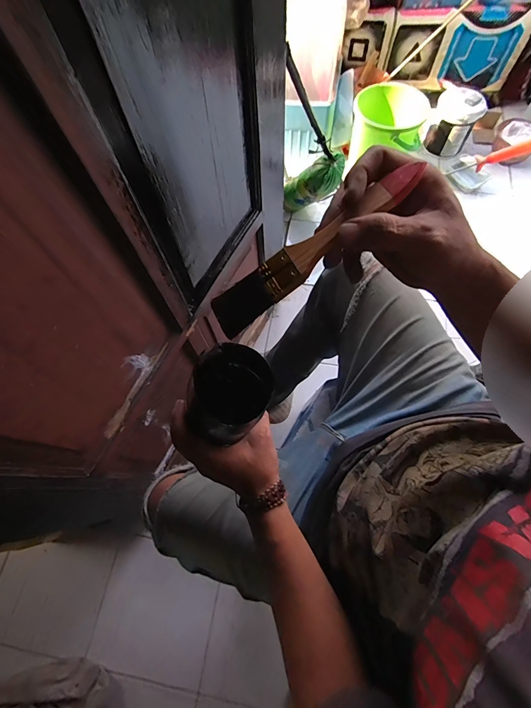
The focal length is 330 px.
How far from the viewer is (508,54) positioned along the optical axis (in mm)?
1376

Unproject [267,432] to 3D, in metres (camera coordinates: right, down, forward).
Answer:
(0.002, 0.087, 0.367)

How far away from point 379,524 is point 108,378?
1.241 feet

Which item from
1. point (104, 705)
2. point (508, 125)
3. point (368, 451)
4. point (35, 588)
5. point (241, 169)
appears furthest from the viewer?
point (508, 125)

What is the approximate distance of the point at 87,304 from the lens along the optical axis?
0.357 m

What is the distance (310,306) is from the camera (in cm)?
60.0

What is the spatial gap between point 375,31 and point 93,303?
1776mm

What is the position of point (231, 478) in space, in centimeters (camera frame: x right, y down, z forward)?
(-3.6, 13.5, 35.4)

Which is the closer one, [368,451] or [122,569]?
[368,451]

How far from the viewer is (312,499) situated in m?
0.408

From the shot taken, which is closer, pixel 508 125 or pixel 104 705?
pixel 104 705

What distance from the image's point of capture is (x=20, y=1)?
206mm

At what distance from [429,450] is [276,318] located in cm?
85.5

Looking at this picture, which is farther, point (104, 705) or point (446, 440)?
point (104, 705)

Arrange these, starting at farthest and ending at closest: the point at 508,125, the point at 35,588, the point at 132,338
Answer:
1. the point at 508,125
2. the point at 35,588
3. the point at 132,338

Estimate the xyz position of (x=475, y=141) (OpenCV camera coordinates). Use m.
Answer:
(0.926, -0.940, 1.452)

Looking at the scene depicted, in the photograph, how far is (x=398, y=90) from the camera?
127.5cm

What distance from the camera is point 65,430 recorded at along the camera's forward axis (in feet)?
1.416

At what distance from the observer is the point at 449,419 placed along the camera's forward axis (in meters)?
0.395

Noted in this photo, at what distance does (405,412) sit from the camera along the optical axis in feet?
1.407

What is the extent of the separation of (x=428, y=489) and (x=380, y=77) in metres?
1.825

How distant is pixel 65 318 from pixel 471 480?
0.401 m

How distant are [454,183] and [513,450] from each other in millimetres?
1492
